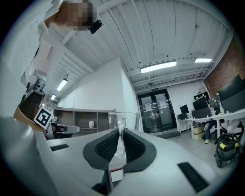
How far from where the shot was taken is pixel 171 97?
112.42 inches

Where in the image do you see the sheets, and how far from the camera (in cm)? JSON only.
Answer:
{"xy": [148, 106], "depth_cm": 333.0}

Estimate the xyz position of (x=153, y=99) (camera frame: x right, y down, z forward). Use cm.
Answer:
(192.4, 5.7, 333.9)

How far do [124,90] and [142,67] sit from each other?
995 mm

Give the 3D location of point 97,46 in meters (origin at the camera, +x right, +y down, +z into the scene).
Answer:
(-0.665, -1.366, 1.182)

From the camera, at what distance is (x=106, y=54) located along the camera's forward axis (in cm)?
146.2

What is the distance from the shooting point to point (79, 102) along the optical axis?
160.7cm

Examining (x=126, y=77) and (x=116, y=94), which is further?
(x=126, y=77)

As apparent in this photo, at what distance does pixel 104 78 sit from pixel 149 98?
300.3 centimetres

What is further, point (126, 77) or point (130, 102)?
point (126, 77)

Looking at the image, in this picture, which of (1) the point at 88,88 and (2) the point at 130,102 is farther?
(1) the point at 88,88

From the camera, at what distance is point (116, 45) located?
1255mm

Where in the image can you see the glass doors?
[159, 115]

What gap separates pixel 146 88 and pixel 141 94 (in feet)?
2.06

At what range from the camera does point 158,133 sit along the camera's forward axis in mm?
2536

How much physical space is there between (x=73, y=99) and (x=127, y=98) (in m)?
2.08

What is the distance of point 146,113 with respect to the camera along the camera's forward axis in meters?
3.25

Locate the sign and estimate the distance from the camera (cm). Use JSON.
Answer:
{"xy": [155, 90], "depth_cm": 275.4}

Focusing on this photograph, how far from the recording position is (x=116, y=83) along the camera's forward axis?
47.63 inches

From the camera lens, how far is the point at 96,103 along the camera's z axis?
4.105 feet
